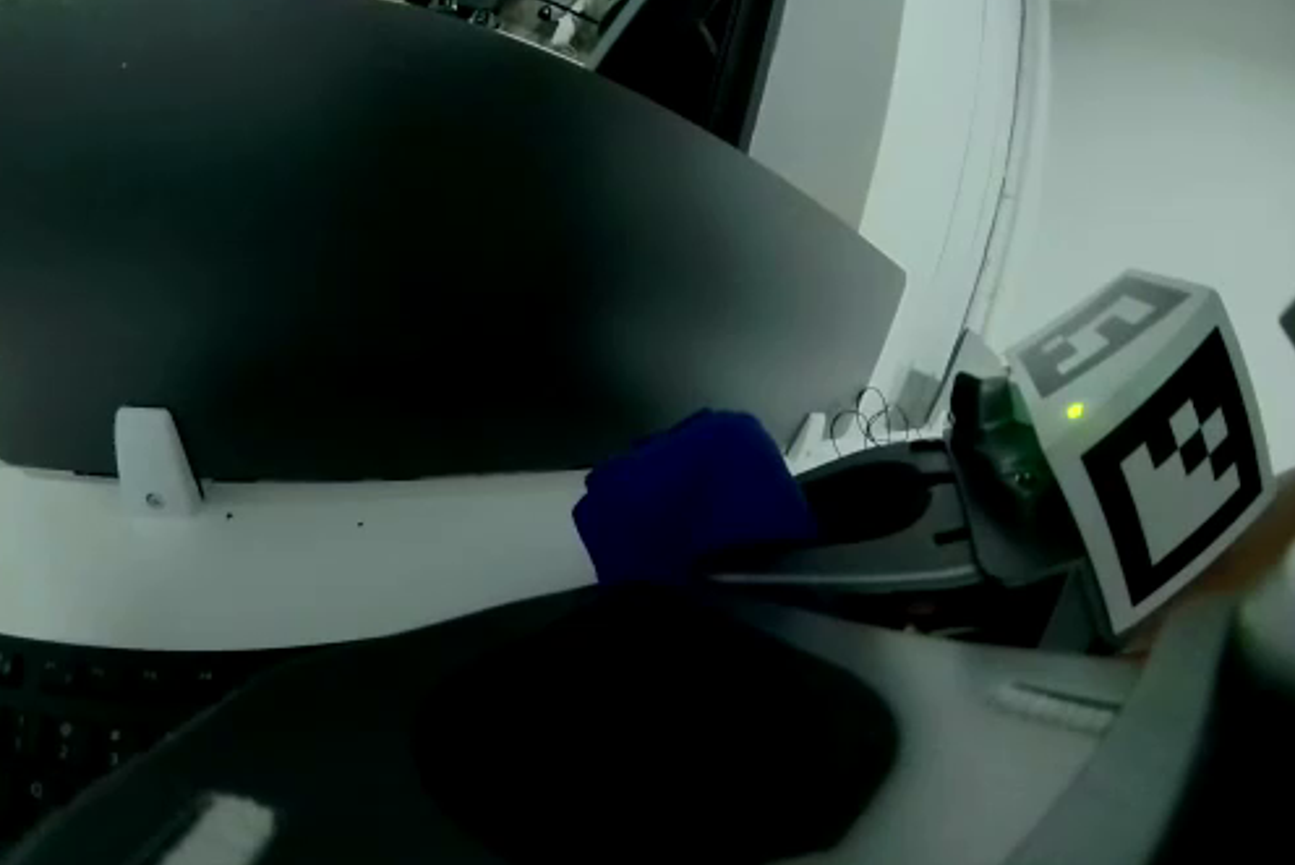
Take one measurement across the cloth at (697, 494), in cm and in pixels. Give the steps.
Physical size ≈ 8.7 cm
Opposite edges: (578, 531), (787, 467)
Size in pixels = sqrt((787 - 578)^2 + (531 - 467)^2) = 219 px
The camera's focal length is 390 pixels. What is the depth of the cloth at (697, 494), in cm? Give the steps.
Distance = focal length * physical size / size in pixels = 390 * 8.7 / 219 = 15.5 cm
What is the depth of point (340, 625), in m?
0.132
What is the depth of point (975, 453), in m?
0.118
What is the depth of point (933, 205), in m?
0.631
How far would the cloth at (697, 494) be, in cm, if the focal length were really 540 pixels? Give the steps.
Distance = focal length * physical size / size in pixels = 540 * 8.7 / 219 = 21.5 cm
